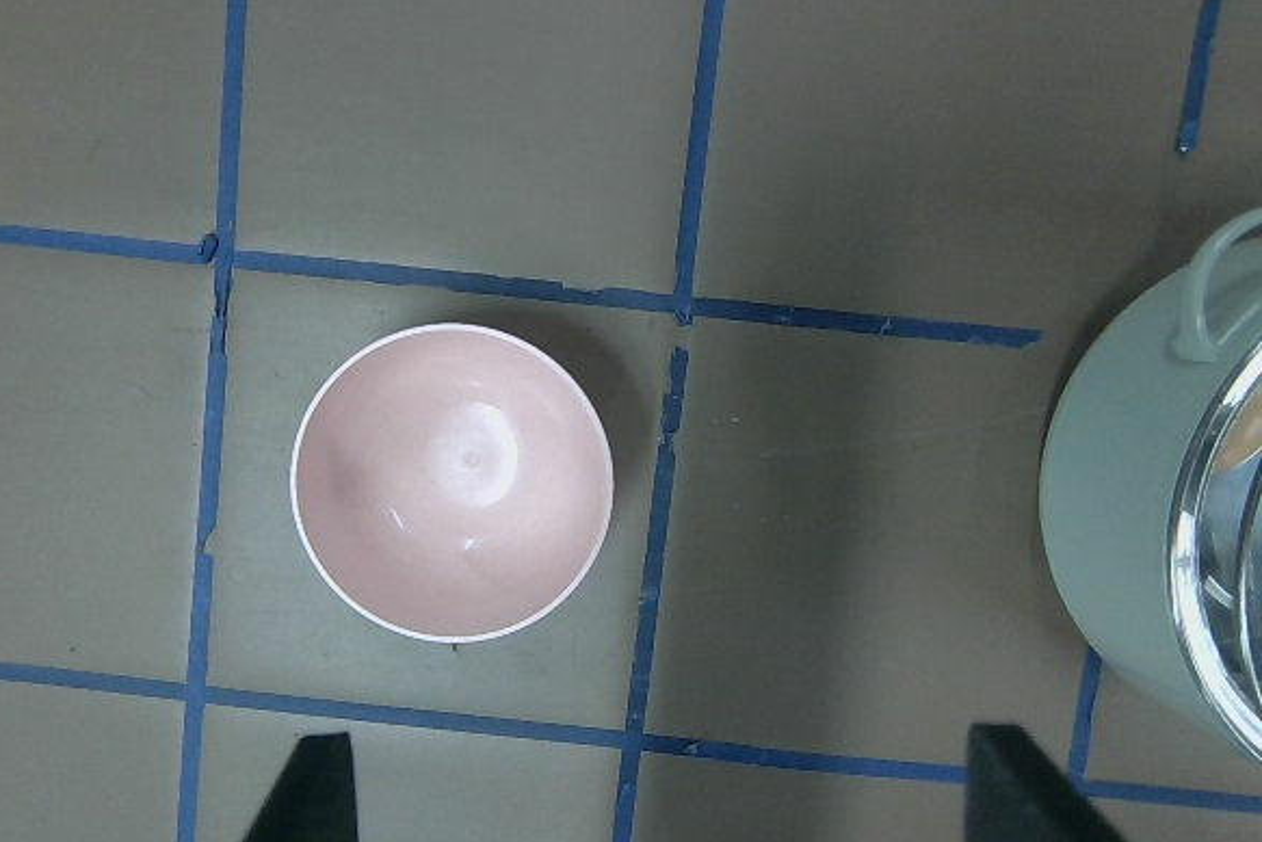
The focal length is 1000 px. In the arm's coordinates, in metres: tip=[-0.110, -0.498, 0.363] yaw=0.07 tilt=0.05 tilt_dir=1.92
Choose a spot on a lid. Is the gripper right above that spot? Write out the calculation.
Lid: pixel (1226, 598)
Spot straight below the gripper: (617, 480)
Error right in the image ≈ 0.248 m
Error up in the image ≈ -0.045 m
Image right, in the arm's axes = (cos(yaw), sin(yaw)) = (cos(0.07), sin(0.07)) = (0.998, 0.070)
Image up, in the arm's axes = (-sin(yaw), cos(yaw)) = (-0.070, 0.998)
Move = error right × image right + error up × image up = 0.248 × (0.998, 0.070) + (-0.045) × (-0.070, 0.998) = (0.251, -0.028) m
Target = tip + move = (-0.110, -0.498) + (0.251, -0.028) = (0.141, -0.526) m
Length of the move = √(0.251² + (-0.028)²) = 0.253 m
Lined up (within 0.02 m)? 0.253 ≥ 0.02, so no
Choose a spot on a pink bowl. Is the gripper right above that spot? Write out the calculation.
Pink bowl: pixel (451, 464)
Spot straight below the gripper: (617, 480)
Error right in the image ≈ -0.084 m
Error up in the image ≈ 0.001 m
Image right, in the arm's axes = (cos(yaw), sin(yaw)) = (cos(0.07), sin(0.07)) = (0.998, 0.070)
Image up, in the arm's axes = (-sin(yaw), cos(yaw)) = (-0.070, 0.998)
Move = error right × image right + error up × image up = -0.084 × (0.998, 0.070) + 0.001 × (-0.070, 0.998) = (-0.084, -0.005) m
Target = tip + move = (-0.110, -0.498) + (-0.084, -0.005) = (-0.194, -0.503) m
Length of the move = √((-0.084)² + (-0.005)²) = 0.084 m
Lined up (within 0.02 m)? 0.084 ≥ 0.02, so no
